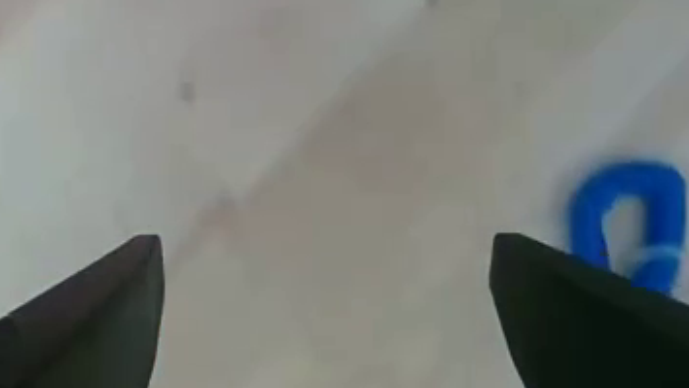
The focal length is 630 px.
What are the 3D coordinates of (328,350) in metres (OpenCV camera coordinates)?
(-0.006, 0.055, 0.229)

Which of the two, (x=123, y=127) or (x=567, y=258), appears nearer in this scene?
(x=567, y=258)

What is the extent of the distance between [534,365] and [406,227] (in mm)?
124

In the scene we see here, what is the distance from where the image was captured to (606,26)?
213 millimetres

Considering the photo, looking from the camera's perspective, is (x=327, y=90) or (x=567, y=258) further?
(x=327, y=90)

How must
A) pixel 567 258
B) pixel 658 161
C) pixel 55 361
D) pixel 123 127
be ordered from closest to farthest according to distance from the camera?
pixel 55 361, pixel 567 258, pixel 123 127, pixel 658 161

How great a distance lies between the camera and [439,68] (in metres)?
0.21

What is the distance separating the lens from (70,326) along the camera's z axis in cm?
7.0

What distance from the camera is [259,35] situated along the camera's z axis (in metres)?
0.20

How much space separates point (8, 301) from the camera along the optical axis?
20.9 centimetres

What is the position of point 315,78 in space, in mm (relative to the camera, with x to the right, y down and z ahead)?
(-10, -38, 205)

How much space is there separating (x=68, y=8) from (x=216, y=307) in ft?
0.37

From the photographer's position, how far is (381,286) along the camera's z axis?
0.740 feet

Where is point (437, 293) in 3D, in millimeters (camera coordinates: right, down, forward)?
(31, 34, 229)

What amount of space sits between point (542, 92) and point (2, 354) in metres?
0.19

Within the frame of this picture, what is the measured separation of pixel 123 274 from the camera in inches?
3.36

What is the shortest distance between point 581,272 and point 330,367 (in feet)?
0.50

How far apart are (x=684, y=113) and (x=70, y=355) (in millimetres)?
217

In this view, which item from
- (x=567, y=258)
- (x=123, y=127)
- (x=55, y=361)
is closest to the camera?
(x=55, y=361)

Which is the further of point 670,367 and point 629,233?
point 629,233

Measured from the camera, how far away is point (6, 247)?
0.671 feet

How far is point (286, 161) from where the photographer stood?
210mm
